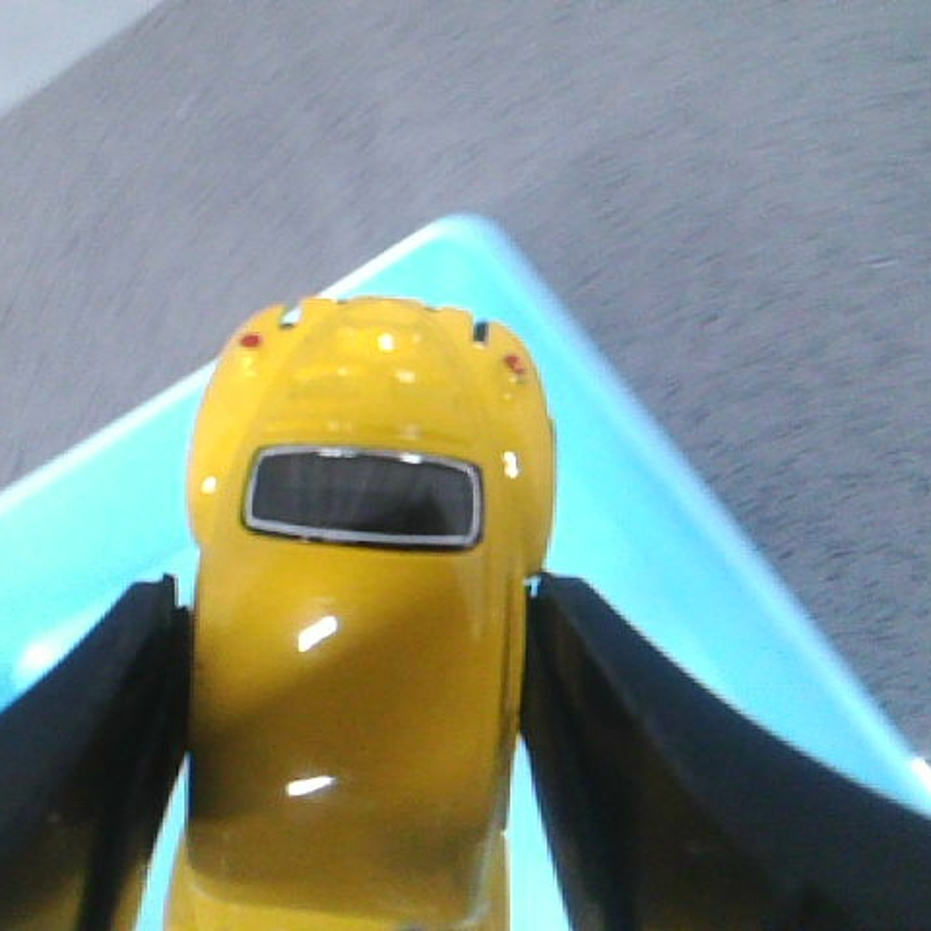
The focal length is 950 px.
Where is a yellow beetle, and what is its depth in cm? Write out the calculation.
Location: (373, 460)
Edges: (196, 610), (521, 624)
Apparent span = √((521 - 196)² + (624 - 610)²) = 325 px
Physical span ≈ 3.8 cm
Distance = focal length × physical span / apparent span = 950 × 3.8 / 325 = 11.1 cm
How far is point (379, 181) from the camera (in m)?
0.395
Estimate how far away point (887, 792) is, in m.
0.226
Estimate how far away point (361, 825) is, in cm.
10.2
